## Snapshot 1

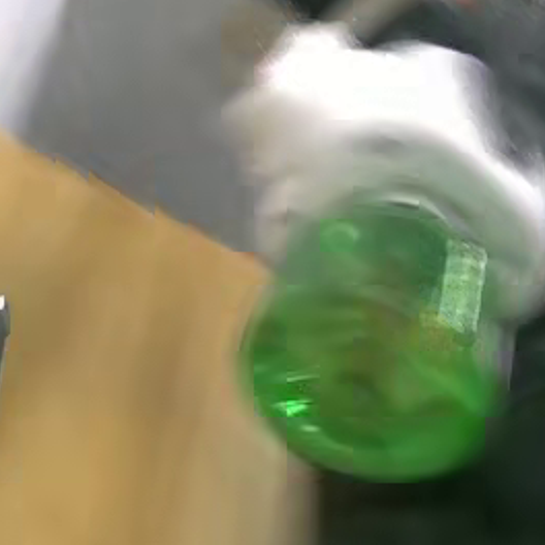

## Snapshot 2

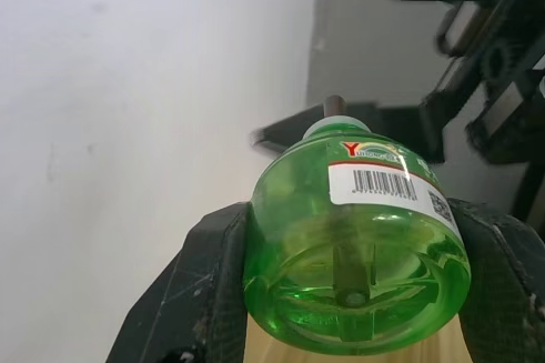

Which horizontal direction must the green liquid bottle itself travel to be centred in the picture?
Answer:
left
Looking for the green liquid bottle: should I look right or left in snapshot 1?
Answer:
right
